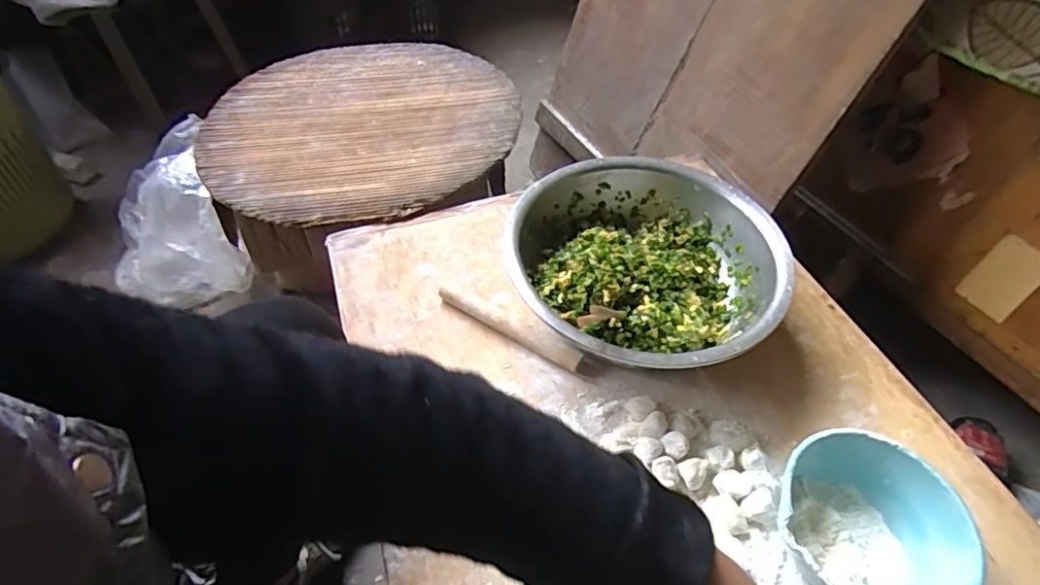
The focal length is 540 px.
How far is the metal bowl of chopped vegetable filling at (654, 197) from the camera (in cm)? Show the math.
Edge pixels: (505, 262), (793, 262)
Real size ≈ 34.7 cm
Size in pixels = 793 − 505 = 288 px
Depth = focal length × real size ÷ size in pixels = 540 × 34.7 ÷ 288 = 65.1 cm
